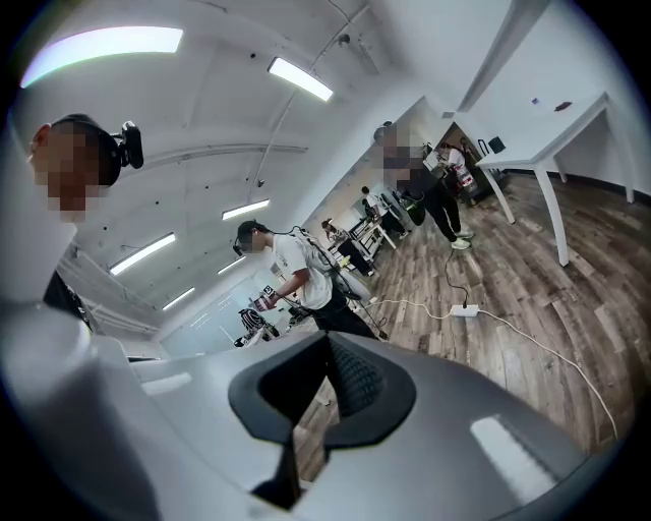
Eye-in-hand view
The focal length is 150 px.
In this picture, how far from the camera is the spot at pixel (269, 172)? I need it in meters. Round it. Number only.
3.44

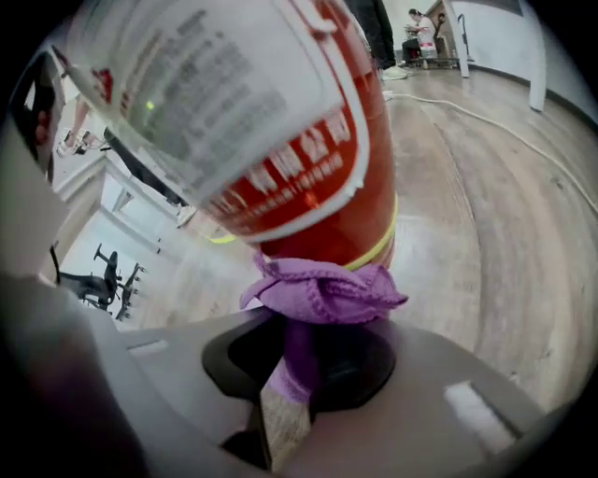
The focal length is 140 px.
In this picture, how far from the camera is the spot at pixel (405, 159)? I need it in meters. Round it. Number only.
0.17

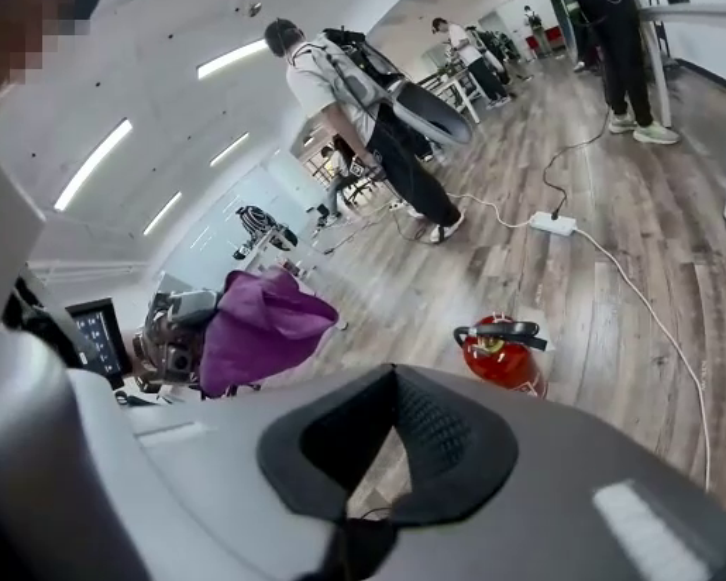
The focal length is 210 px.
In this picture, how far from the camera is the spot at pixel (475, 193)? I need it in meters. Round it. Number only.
1.31

